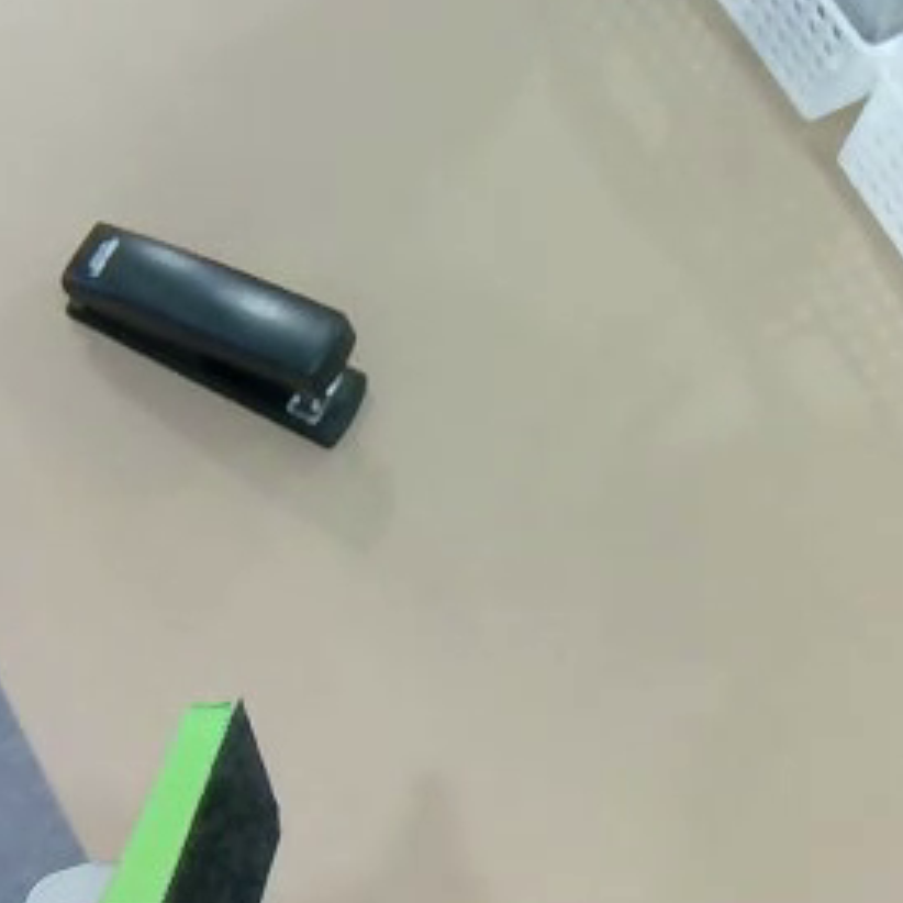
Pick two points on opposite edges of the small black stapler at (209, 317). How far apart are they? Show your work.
True span ≈ 12.3 cm
Edges: (76, 251), (365, 395)
Apparent span = √((365 - 76)² + (395 - 251)²) = 323 px
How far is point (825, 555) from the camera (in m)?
0.47
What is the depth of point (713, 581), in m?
0.46
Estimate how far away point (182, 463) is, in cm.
44.3
